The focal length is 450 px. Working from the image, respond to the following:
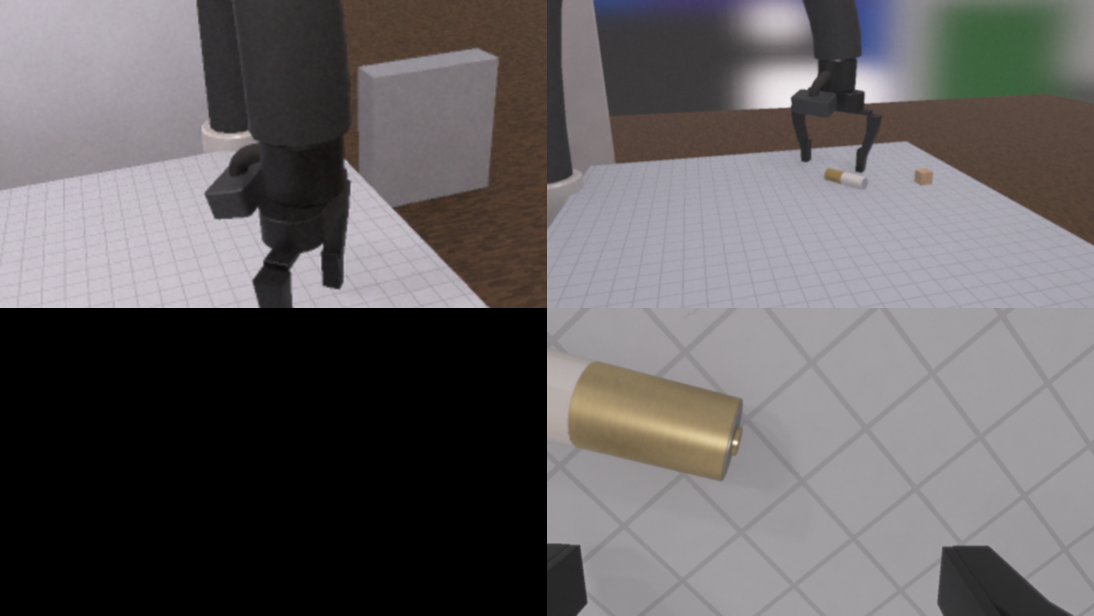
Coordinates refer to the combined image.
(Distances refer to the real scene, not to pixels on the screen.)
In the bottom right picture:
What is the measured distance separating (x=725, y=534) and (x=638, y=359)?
46 millimetres

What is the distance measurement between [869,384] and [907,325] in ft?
0.051

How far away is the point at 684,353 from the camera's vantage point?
0.326 feet

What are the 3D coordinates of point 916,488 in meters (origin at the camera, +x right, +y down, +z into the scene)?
(0.024, 0.007, 0.111)

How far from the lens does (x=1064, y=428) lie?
0.110 m

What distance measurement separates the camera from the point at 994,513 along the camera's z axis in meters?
0.114

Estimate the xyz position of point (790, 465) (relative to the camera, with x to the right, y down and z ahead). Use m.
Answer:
(-0.007, 0.001, 0.108)

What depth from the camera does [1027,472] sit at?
0.112m

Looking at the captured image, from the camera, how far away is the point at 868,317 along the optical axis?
3.94 inches

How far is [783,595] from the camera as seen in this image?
0.381 ft

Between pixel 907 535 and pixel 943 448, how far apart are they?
0.079 ft

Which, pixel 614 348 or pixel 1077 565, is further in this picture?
pixel 1077 565

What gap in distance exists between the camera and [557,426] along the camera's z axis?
0.085 meters

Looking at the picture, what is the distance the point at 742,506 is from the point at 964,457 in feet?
0.183

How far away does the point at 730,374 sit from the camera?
0.101m

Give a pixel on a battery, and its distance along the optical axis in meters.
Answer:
(641, 416), 0.085 meters
